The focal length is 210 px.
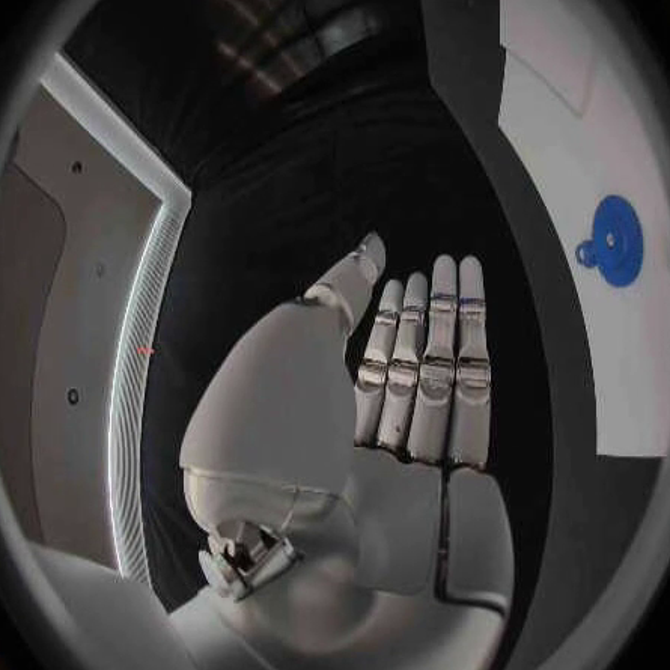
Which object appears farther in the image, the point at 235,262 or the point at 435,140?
the point at 235,262

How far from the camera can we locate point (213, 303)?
0.900 meters

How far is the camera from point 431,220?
61.4 centimetres

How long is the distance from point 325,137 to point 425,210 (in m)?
0.663

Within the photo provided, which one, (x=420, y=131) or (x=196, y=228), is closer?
(x=420, y=131)

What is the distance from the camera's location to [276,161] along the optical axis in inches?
38.58

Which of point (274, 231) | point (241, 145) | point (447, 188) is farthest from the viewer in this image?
point (241, 145)

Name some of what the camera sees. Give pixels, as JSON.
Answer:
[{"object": "board", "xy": [599, 133]}, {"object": "gear", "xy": [618, 238]}]

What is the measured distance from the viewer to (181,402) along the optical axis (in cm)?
85.1

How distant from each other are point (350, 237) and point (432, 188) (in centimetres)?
35.5

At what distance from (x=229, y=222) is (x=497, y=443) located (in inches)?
55.32

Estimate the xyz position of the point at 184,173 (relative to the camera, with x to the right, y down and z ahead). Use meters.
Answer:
(-1.254, -1.067, 1.203)

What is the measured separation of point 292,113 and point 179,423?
5.158 feet

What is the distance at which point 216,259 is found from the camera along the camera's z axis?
0.973 meters

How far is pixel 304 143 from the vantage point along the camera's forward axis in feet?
3.048

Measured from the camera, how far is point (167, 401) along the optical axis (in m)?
0.899

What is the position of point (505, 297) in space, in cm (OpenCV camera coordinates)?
(51.4, -8.7, 48.3)

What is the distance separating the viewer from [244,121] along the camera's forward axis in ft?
3.169
